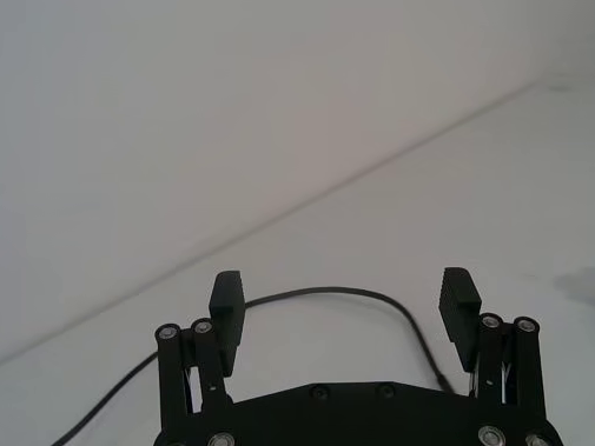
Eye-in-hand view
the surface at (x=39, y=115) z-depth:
360 millimeters
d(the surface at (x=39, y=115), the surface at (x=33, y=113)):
4 millimeters
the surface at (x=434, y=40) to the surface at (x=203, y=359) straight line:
570 millimeters
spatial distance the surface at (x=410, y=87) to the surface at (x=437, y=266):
293 millimeters
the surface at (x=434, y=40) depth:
595 millimeters
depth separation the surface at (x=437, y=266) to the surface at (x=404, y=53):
177 millimeters
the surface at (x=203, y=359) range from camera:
141 millimeters
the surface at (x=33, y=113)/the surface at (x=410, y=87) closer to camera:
The surface at (x=33, y=113)
